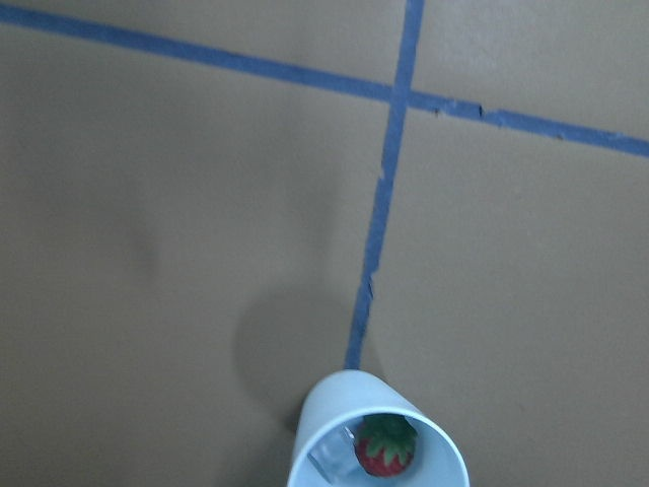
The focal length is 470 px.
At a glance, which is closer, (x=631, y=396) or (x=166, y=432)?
(x=166, y=432)

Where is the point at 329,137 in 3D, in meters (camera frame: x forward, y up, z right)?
(0.267, 0.062, 0.002)

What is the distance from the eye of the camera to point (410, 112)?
0.27 metres

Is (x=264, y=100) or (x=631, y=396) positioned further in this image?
(x=631, y=396)

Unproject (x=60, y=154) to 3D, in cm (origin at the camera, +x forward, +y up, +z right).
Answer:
(25.6, 5.0, -14.4)

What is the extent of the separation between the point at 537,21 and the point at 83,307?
1.002 feet

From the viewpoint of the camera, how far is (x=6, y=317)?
0.26 m

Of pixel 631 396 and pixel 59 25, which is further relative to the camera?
pixel 631 396

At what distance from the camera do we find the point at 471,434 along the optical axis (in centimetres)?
28.2

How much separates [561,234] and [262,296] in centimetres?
18.0

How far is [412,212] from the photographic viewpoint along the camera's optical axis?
273 millimetres

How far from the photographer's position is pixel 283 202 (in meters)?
0.27

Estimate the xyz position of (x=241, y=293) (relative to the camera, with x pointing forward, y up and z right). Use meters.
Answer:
(0.267, -0.027, -0.047)

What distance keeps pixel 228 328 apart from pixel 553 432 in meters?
0.20

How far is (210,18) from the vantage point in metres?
0.26

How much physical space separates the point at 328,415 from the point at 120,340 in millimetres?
132

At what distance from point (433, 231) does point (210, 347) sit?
144mm

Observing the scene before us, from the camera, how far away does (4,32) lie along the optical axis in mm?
250

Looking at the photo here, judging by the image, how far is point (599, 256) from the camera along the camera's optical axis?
0.929ft

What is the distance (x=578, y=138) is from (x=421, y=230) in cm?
10.9

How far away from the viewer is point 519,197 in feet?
0.91
